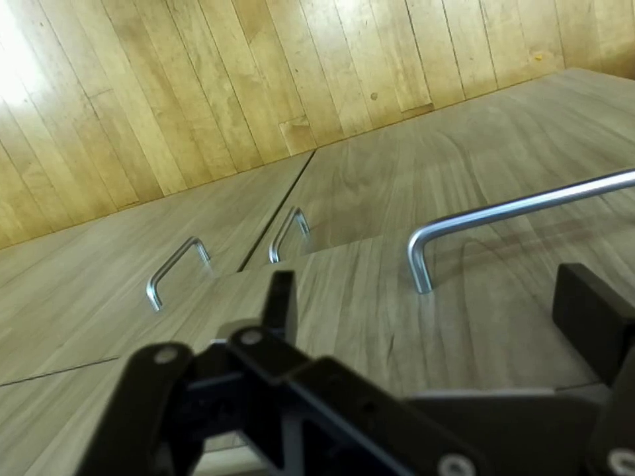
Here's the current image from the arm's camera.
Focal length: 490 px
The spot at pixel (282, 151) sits 38.3 inches from the camera.
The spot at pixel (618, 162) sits 15.5 inches from the camera.
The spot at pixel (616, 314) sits 4.9 inches from the camera.
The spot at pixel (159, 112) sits 38.7 inches from the camera.
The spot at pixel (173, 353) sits 4.3 inches from the camera.
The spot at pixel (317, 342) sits 10.5 inches from the camera.
